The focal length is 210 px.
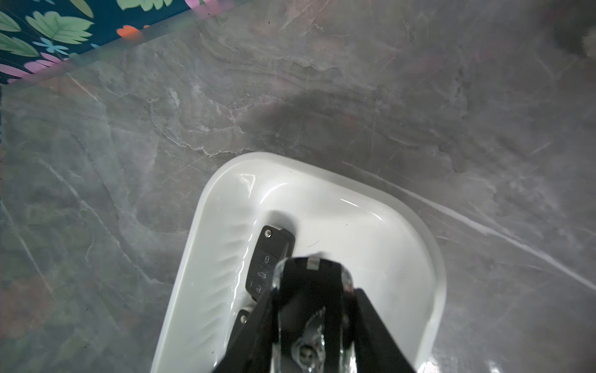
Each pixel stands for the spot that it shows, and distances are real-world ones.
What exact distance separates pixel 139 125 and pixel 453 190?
13.83 inches

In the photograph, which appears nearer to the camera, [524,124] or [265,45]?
[524,124]

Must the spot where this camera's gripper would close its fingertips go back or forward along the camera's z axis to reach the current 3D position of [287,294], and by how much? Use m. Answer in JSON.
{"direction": "back", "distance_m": 0.018}

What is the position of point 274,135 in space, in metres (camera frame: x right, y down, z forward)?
(-0.031, -0.044, 0.210)

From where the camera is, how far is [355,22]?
193 mm

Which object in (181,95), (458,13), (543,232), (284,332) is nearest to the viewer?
(284,332)

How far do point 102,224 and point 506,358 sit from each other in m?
0.438

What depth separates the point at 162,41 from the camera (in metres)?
0.260

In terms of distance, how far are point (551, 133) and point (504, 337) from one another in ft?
0.469

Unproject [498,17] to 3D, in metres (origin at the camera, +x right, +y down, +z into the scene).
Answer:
(0.151, -0.120, 0.162)

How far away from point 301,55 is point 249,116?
76 mm

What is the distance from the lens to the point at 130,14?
0.855 ft

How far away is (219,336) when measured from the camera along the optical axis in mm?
207

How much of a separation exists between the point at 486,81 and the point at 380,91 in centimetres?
7.8

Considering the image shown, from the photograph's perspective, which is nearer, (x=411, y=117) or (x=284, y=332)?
(x=284, y=332)

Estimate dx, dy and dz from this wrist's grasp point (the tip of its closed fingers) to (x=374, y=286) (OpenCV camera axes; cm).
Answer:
(5.7, 3.2, 8.1)

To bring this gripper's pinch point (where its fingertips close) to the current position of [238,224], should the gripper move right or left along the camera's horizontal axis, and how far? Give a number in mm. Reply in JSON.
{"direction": "left", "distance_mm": 66}

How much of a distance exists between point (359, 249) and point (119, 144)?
322 millimetres

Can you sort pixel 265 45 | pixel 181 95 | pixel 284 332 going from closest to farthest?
pixel 284 332 → pixel 265 45 → pixel 181 95

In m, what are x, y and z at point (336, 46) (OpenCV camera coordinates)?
(0.029, -0.119, 0.197)

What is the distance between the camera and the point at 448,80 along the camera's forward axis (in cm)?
17.0

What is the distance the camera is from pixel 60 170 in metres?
0.306

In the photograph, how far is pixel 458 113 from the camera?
0.548 ft

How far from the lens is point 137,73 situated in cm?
27.1

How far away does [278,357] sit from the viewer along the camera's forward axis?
0.245 ft

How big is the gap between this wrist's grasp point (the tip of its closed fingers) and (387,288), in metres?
0.109

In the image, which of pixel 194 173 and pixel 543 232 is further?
pixel 194 173
